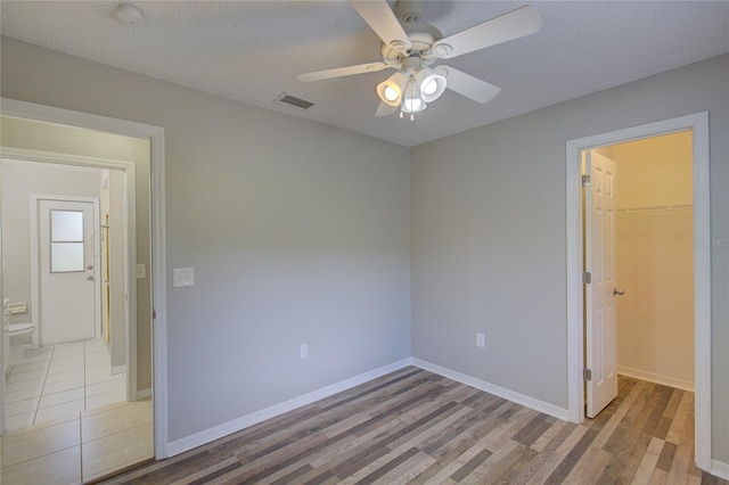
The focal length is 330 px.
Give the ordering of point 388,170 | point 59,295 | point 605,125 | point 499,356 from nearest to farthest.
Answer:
point 605,125 < point 499,356 < point 388,170 < point 59,295

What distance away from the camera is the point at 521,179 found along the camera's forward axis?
2.83 m

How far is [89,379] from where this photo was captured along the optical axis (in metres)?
3.41

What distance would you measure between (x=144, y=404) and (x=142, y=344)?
0.52 metres

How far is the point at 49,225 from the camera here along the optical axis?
464 centimetres

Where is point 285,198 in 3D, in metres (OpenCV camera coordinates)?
(-0.66, -0.37, 2.77)

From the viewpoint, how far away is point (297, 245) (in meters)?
2.85

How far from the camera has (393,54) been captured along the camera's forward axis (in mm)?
1414

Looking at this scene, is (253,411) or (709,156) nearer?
(709,156)

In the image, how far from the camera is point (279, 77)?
2166mm

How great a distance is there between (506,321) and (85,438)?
11.1ft

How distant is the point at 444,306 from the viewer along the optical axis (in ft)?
11.3

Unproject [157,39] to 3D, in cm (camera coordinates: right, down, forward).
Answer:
(-109, -107, 175)

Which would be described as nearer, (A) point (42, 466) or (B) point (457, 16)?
(B) point (457, 16)

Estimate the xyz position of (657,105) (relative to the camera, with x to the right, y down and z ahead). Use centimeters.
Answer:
(189, -89, 214)

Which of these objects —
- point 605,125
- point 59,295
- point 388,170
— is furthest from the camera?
point 59,295

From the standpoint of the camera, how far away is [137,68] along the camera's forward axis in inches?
80.4

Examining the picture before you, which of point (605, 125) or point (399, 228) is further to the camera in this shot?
point (399, 228)

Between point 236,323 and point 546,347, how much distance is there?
2463 millimetres

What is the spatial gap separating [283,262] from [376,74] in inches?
62.4

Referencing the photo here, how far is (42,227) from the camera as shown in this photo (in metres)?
4.58

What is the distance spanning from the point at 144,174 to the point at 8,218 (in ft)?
9.74

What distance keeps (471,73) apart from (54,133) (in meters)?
3.24
